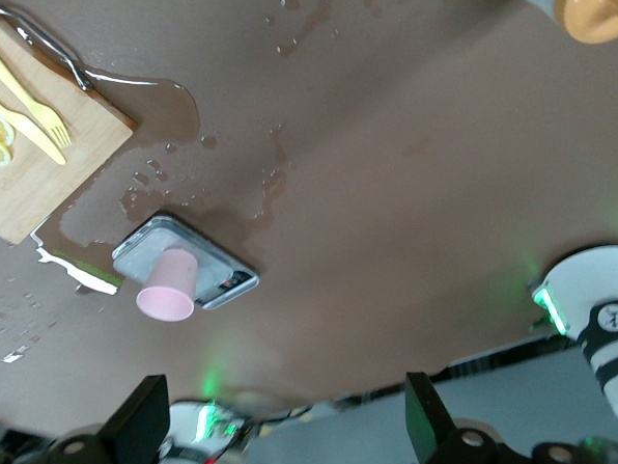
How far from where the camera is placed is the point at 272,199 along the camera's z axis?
0.57 meters

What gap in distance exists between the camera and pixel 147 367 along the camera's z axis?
996mm

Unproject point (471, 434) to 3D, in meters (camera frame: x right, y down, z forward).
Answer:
(0.043, 0.053, 0.104)

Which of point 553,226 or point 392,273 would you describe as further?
point 392,273

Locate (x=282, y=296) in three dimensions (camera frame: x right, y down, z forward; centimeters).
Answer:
(-4.9, 11.9, 74.7)

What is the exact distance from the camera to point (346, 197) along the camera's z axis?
0.57 metres

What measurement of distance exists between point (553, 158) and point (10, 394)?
146.5 centimetres

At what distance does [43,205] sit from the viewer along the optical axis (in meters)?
0.57

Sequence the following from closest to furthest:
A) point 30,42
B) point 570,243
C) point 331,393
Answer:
1. point 30,42
2. point 570,243
3. point 331,393

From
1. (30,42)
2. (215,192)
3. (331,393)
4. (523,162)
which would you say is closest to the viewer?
(30,42)

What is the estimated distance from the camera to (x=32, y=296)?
780 millimetres

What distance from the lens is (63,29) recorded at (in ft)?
1.36

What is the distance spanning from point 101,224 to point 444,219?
0.52m

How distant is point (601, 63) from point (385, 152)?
0.798 ft

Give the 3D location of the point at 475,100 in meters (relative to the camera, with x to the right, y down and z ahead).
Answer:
(0.189, -0.149, 0.450)

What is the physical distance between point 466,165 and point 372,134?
133 mm

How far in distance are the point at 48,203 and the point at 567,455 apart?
652 millimetres

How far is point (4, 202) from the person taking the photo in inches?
22.56

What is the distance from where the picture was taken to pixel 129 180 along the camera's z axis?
556mm

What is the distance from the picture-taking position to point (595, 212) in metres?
0.56

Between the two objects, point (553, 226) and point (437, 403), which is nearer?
point (437, 403)

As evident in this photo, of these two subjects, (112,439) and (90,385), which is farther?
(90,385)

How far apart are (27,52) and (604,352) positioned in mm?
786
